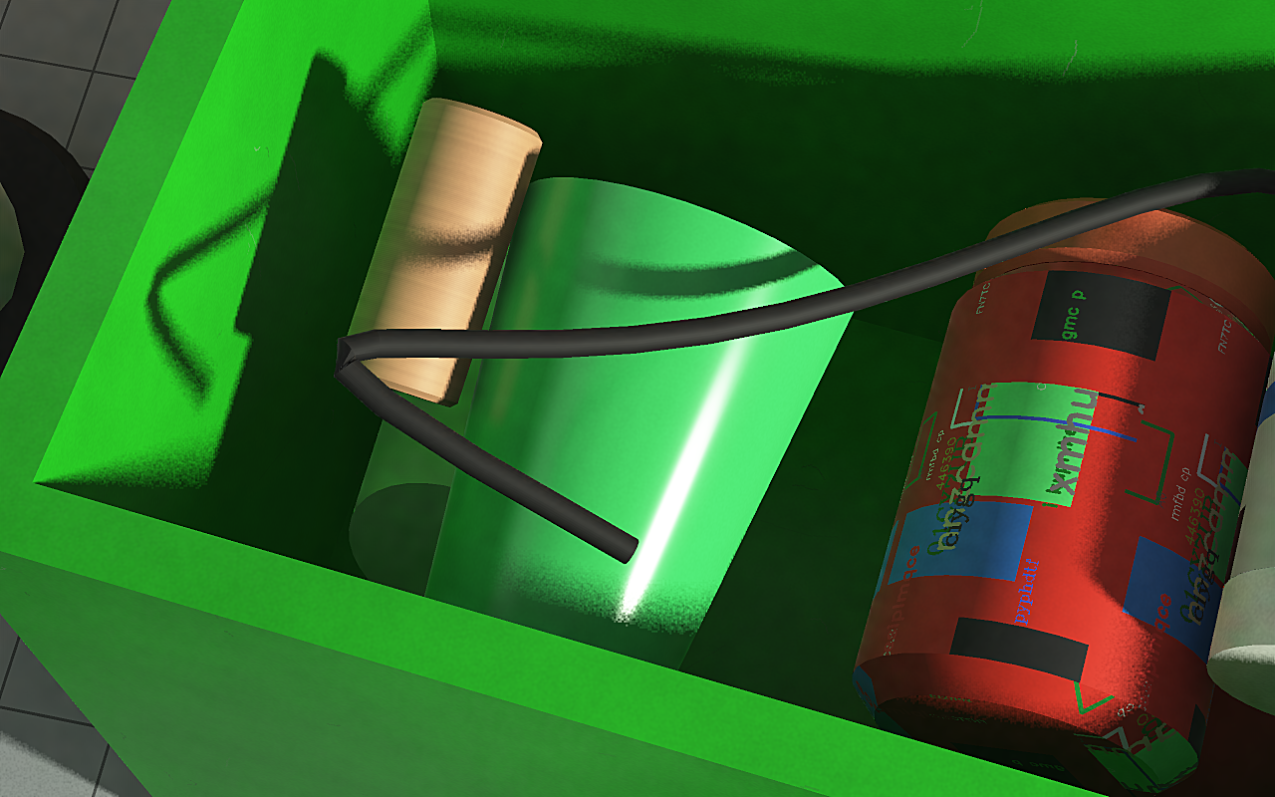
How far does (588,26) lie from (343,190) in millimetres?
71

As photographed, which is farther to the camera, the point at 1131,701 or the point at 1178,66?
the point at 1178,66

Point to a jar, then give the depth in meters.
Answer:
(1076,505), 0.427 meters

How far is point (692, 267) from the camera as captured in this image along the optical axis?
43.2cm

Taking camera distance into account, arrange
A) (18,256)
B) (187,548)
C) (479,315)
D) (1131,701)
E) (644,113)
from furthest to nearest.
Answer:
(18,256) → (644,113) → (479,315) → (1131,701) → (187,548)

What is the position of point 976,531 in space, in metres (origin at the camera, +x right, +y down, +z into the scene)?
(0.064, 0.025, 0.431)

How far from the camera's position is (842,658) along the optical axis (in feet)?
1.945

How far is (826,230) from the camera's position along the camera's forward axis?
591 mm

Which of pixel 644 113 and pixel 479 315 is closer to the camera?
pixel 479 315

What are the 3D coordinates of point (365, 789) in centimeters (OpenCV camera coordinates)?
(-5.5, 8.0, 46.3)

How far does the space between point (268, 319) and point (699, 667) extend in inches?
6.52

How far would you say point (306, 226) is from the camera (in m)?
0.497

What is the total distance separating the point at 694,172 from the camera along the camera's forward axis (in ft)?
1.916

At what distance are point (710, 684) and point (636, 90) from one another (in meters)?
0.225

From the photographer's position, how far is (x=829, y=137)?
1.800 ft

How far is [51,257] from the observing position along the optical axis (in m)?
0.604

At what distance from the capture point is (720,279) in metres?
0.433

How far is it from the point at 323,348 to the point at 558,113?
9.0 centimetres

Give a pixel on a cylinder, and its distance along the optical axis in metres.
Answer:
(445, 238), 0.443 metres
